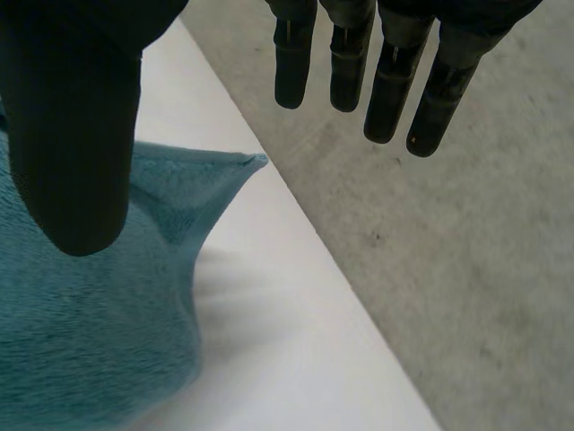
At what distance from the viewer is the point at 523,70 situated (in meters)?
0.455

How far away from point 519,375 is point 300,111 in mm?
494

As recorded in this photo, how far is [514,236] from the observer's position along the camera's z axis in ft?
1.454

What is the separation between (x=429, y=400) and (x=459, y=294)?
0.149m

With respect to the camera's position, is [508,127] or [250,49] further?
[250,49]

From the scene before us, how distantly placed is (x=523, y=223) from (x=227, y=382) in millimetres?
403

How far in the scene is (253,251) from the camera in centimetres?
39.8

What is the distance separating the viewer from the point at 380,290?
52.0 cm

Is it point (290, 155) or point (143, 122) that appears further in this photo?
point (290, 155)

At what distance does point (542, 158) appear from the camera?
1.432 feet

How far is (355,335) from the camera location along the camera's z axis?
17.76 inches

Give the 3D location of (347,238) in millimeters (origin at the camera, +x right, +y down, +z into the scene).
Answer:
(99, 40, 552)

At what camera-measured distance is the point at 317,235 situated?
57.4 centimetres

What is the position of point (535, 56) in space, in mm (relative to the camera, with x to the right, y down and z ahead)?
(324, -201, 450)

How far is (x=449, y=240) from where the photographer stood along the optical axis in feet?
1.574

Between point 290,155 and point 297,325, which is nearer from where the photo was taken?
point 297,325

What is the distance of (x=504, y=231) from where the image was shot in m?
0.449

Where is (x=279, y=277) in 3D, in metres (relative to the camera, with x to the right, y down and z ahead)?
(-0.005, 0.073, 0.403)

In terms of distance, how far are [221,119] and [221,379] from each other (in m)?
0.435

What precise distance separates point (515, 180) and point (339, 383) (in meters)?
0.335

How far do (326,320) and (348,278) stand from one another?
0.443 ft
